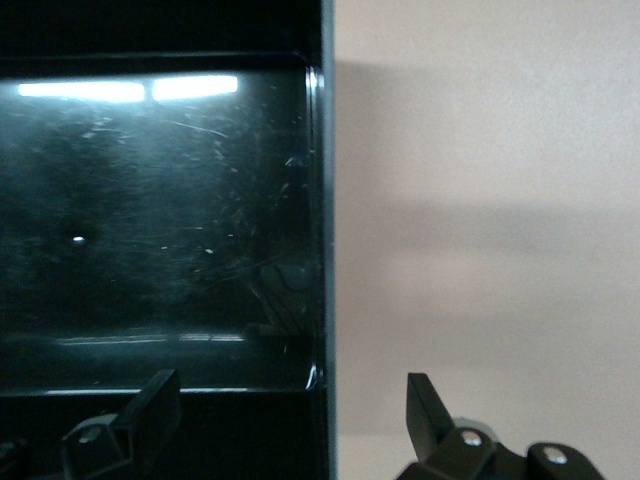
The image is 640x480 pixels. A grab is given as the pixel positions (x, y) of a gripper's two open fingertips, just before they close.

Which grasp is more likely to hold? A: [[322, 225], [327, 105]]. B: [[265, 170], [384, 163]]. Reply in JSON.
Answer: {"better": "B", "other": "too_narrow"}

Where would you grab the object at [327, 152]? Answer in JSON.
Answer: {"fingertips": [[293, 164], [359, 164]]}

